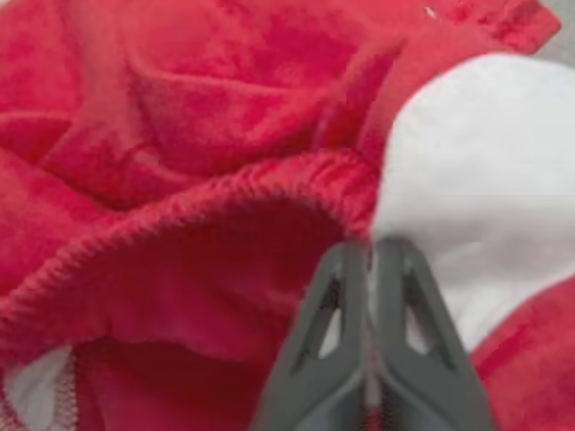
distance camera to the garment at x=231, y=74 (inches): 5.4
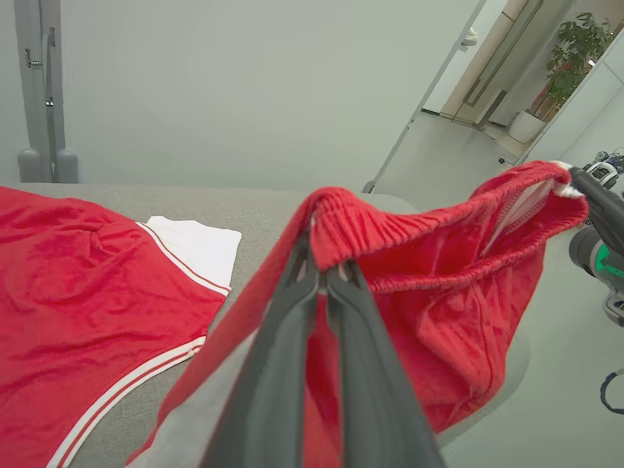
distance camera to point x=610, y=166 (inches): 89.0
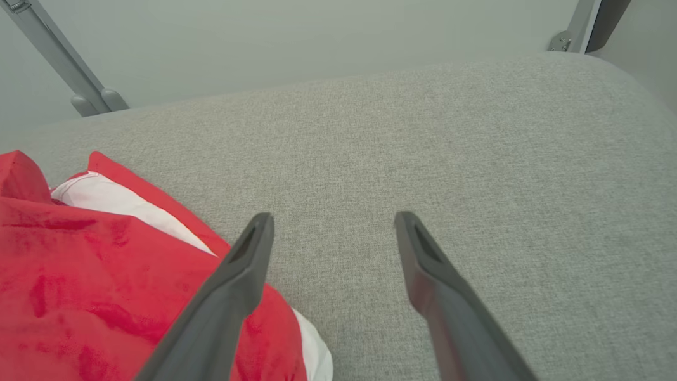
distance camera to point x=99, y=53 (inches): 21.3
